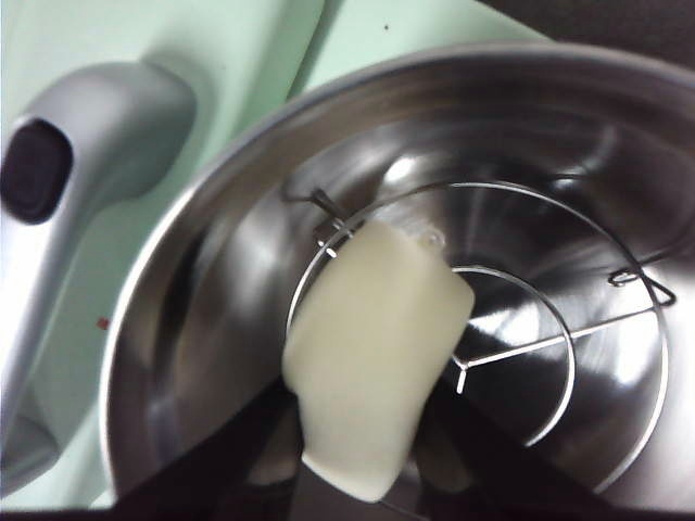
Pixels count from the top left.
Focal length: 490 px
Query: Can you see whether the smooth white bun located at (375, 352) or point (138, 71) is farther from the camera?
Result: Point (138, 71).
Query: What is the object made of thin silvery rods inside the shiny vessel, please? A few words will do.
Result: A wire rack
Query: Does the camera see point (23, 54) from a shorter distance than point (505, 444)? Yes or no?
Result: No.
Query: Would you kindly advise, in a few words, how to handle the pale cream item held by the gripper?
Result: Grip gently, don't squeeze hard
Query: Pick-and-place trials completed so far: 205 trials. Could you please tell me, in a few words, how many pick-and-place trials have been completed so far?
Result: 205 trials
Query: Which one is less deep in the scene, point (440, 179) or point (242, 218)?
Result: Point (242, 218).
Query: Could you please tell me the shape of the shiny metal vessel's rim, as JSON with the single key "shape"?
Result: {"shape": "round"}
